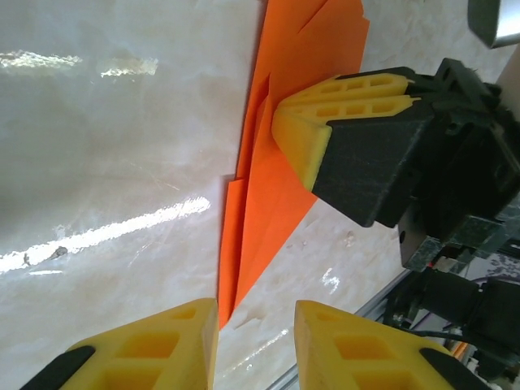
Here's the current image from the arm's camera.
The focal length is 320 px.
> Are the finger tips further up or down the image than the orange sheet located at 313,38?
down
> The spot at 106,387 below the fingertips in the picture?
yes
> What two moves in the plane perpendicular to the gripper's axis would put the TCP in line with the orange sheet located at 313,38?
right by 2.9 centimetres / up by 7.4 centimetres
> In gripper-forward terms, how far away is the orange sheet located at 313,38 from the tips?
11.7 centimetres
